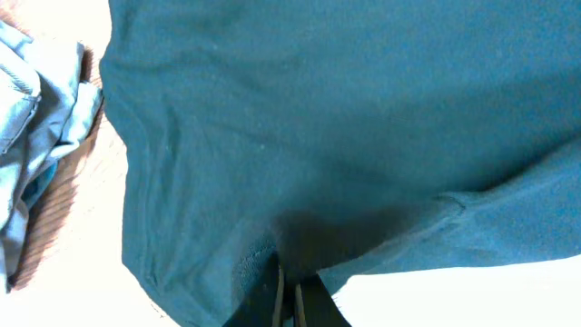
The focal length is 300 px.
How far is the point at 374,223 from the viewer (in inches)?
8.74

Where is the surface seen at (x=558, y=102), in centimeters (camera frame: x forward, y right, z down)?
(20.3, 18.5, -4.3)

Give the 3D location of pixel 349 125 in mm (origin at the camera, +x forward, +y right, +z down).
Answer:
(231, 45, -30)

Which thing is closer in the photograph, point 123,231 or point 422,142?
point 422,142

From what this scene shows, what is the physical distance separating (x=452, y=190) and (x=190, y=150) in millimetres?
213

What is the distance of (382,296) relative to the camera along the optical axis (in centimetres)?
22.1

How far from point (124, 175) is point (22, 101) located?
0.093m

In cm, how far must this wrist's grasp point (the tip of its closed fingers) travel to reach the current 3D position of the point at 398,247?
14.6

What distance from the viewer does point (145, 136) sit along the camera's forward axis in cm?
26.9

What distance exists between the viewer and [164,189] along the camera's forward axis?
10.31 inches

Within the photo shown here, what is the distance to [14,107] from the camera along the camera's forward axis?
0.211m

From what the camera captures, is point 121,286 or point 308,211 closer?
point 308,211

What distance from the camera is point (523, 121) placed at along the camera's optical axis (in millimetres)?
207

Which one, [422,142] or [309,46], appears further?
[309,46]

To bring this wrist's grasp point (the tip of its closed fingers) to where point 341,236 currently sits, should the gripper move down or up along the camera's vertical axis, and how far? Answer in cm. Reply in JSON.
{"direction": "down", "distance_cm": 2.2}

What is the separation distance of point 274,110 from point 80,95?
0.183 metres

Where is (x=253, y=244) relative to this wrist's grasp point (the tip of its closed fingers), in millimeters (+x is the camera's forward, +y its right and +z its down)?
(148, -30, 33)

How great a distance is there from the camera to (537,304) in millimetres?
201

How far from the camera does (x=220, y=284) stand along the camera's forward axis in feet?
0.803

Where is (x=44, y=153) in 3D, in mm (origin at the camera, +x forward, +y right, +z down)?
(246, -209, -9)

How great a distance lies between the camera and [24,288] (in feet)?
0.955

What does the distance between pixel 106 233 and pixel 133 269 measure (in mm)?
44

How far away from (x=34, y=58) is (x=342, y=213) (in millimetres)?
308

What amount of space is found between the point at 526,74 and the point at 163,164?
0.294 meters

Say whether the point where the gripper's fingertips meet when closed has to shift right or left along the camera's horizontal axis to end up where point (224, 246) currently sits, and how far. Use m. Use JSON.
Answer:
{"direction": "left", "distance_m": 0.055}
